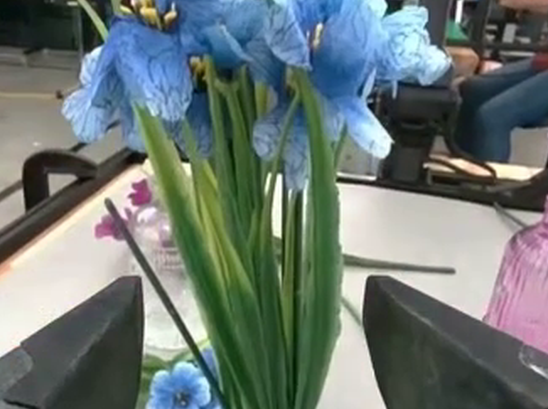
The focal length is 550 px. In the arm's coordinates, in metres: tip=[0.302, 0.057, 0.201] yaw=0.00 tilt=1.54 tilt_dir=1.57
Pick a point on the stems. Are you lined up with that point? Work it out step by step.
Stems: at (250, 288)
Spot straight below the gripper: below the picture
Error right in the picture ~ 0.000 m
Error up in the picture ~ 0.014 m
Picture right, in the arm's axes = (cos(yaw), sin(yaw)) = (cos(0.00), sin(0.00)) = (1.000, 0.000)
Picture up, in the arm's axes = (-sin(yaw), cos(yaw)) = (0.000, 1.000)
Move = error right * picture right + error up * picture up = 0.000 * (1.000, 0.000) + 0.014 * (0.000, 1.000) = (0.000, 0.014) m
Target = tip + move = (0.302, 0.057) + (0.000, 0.014) = (0.302, 0.071) m
Distance to move = sqrt(0.000**2 + 0.014**2) = 0.014 m
Lined up (within 0.02 m)? 0.014 < 0.02, so yes
